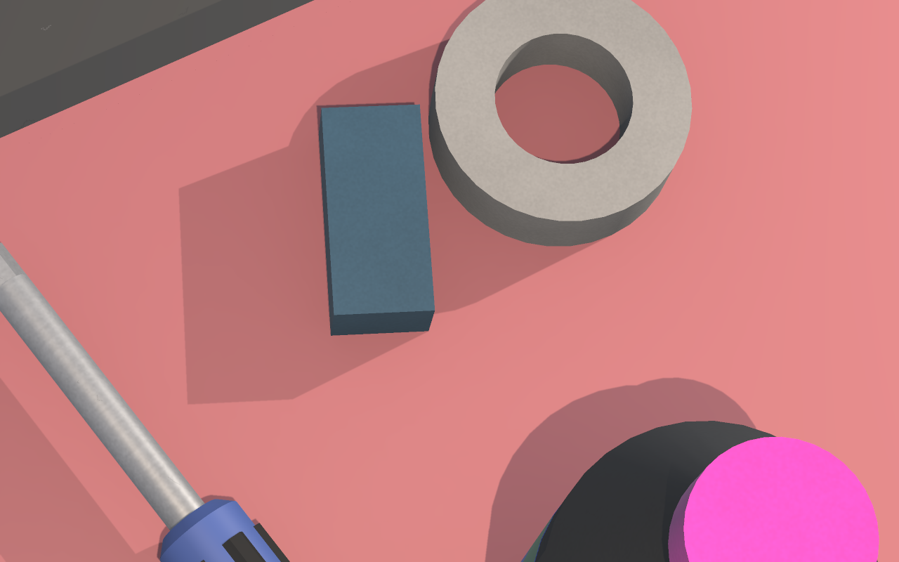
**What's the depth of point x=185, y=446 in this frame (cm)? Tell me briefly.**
51.7 cm from the camera.

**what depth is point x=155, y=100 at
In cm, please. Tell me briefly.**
Point x=155, y=100 sits about 54.0 cm away.

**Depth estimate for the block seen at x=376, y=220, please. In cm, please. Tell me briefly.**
About 51.8 cm from the camera.

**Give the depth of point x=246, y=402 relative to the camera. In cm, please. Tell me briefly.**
Around 52.1 cm.

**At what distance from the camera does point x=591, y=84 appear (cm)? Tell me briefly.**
I'd say 55.1 cm.

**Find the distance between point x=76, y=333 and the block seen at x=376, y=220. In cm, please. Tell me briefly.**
approx 7.3 cm

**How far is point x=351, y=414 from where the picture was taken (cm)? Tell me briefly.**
Maybe 52.2 cm.

